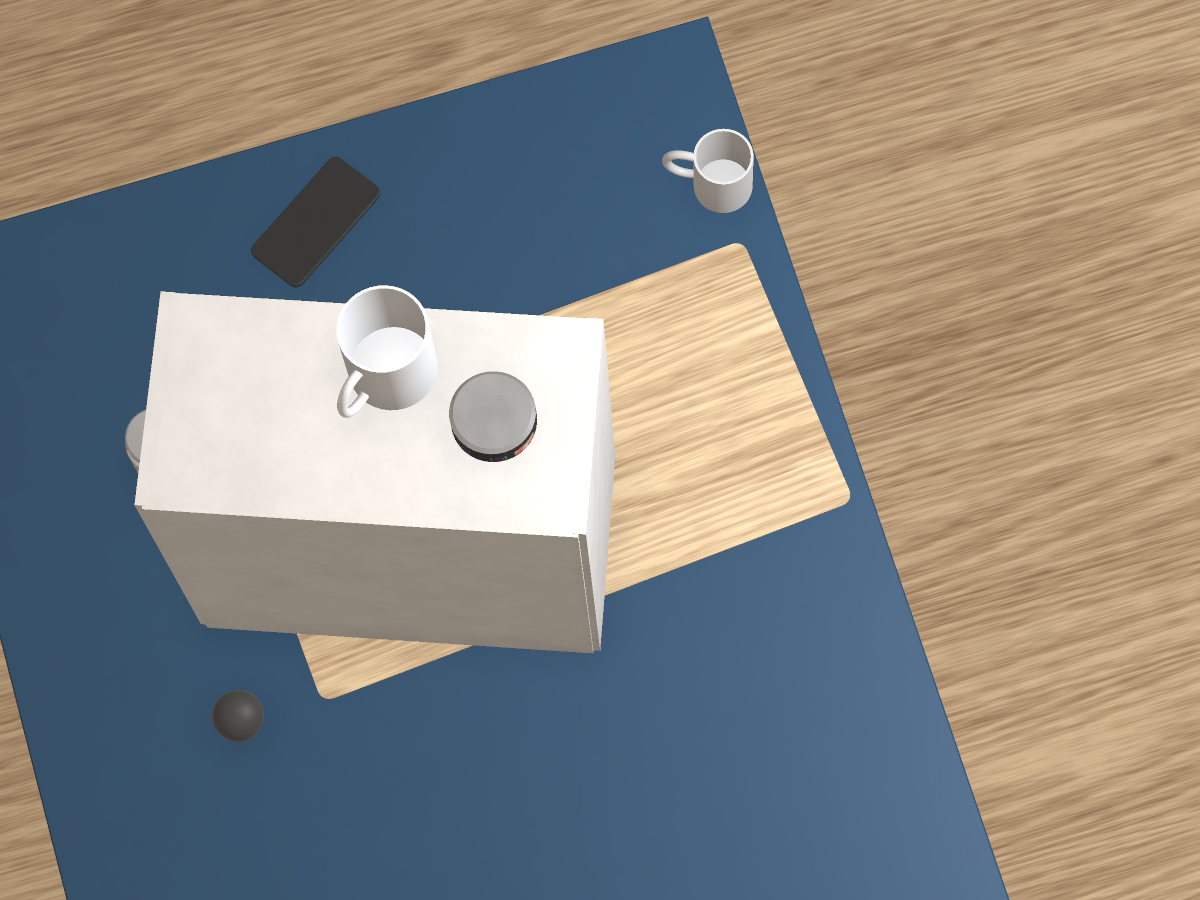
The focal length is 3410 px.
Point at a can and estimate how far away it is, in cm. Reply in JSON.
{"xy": [493, 416], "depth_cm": 332.8}
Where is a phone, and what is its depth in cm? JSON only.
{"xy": [315, 222], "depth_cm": 392.2}
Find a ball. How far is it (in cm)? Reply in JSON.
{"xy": [237, 716], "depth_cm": 369.9}
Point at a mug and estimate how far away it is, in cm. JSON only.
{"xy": [385, 350], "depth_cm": 338.5}
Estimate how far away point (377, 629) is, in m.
3.73
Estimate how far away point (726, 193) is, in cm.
386.2
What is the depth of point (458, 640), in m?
3.75
